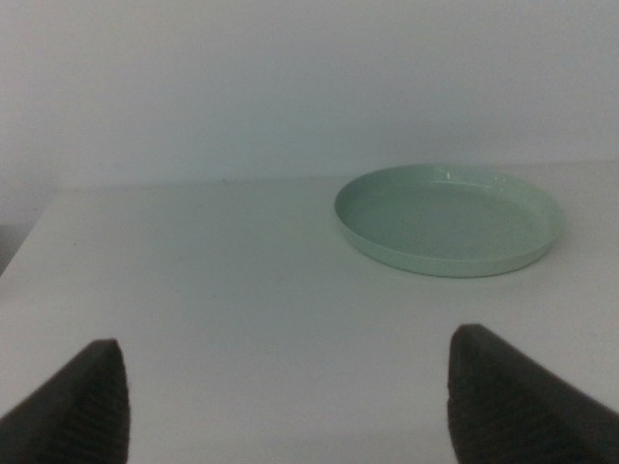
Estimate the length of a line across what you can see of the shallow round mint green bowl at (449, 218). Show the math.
Real size ≈ 18.7 cm
Opposite edges: (334, 216), (564, 227)
Size in the image = √((564 − 334)² + (227 − 216)²) = 230 px
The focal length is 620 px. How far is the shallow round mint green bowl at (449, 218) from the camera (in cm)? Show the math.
Depth = focal length × real size ÷ size in the image = 620 × 18.7 ÷ 230 = 50.4 cm
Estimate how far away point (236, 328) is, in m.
0.425
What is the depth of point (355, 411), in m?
0.352
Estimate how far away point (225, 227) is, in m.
0.566
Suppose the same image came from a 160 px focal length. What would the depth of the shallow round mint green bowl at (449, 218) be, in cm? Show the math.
Depth = focal length × real size ÷ size in the image = 160 × 18.7 ÷ 230 = 13.0 cm
